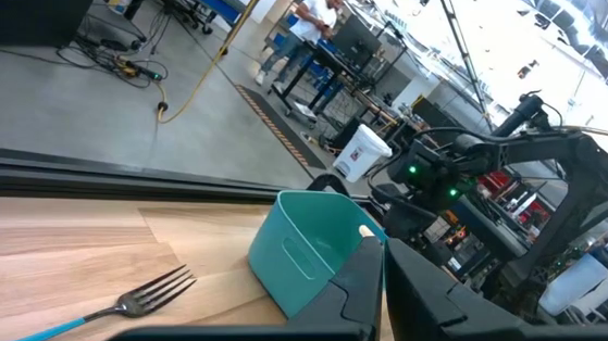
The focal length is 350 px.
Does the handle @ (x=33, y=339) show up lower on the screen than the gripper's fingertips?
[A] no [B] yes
[B]
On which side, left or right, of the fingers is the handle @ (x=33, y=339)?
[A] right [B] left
[B]
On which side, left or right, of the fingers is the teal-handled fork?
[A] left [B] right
[A]
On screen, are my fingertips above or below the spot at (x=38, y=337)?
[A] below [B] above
[B]
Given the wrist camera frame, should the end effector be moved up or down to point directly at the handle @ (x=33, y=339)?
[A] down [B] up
[A]
